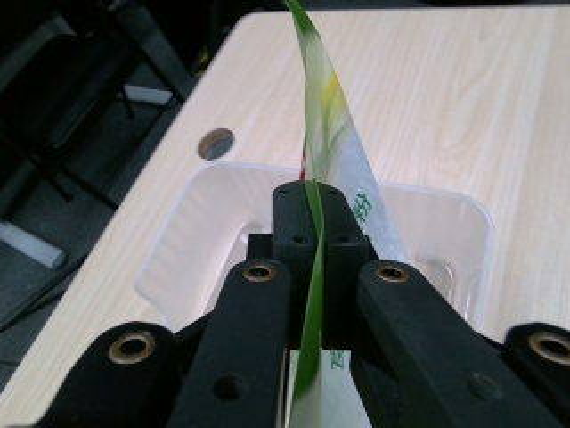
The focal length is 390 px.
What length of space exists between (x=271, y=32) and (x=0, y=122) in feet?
2.665

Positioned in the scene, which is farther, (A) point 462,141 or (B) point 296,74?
(B) point 296,74

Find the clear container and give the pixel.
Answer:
(195, 232)

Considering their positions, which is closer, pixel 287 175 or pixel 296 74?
pixel 287 175

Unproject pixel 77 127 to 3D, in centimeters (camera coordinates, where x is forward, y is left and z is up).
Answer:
(103.6, 56.4, 23.5)

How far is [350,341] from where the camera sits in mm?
88

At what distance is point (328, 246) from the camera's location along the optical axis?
0.279 feet

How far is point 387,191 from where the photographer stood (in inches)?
10.98

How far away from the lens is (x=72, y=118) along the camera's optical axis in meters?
1.028

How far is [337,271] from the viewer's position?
86mm

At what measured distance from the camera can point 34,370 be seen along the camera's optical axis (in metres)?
0.395

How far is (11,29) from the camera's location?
880 millimetres

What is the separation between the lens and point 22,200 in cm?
157.4

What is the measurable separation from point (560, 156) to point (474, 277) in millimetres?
175

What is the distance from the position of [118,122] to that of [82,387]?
1.767 m

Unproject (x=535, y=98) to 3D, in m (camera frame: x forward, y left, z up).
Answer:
(0.378, -0.243, 0.112)

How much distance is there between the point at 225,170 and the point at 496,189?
240 millimetres

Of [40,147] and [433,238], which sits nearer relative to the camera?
[433,238]
